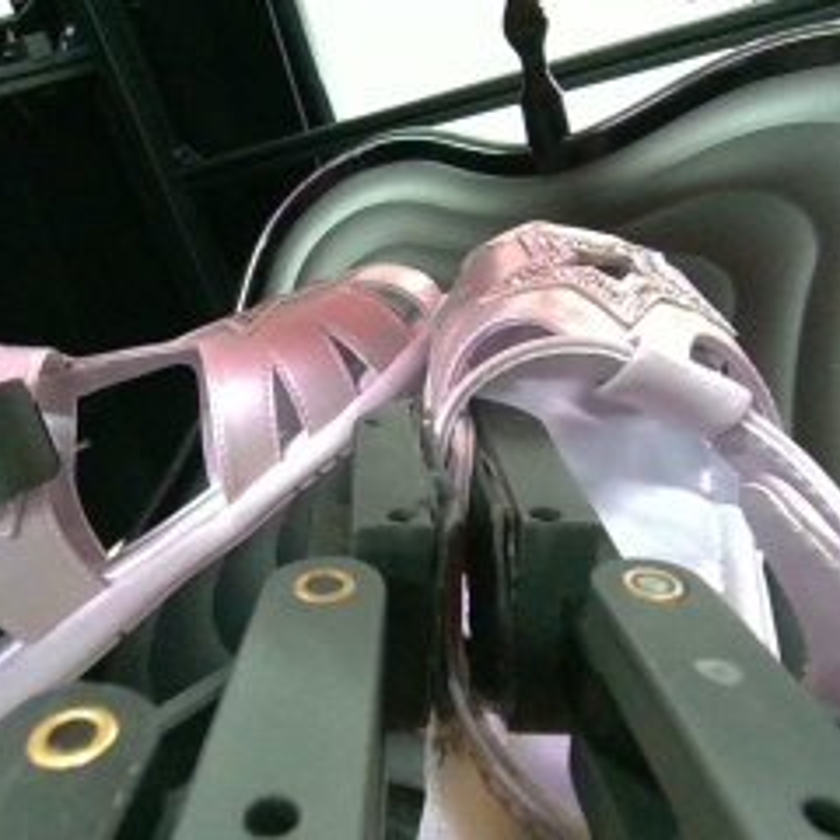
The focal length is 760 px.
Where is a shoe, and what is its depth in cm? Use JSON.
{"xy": [313, 358], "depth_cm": 18.2}
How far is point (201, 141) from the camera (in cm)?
133.4
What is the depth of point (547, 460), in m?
0.091
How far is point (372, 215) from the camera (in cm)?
33.2
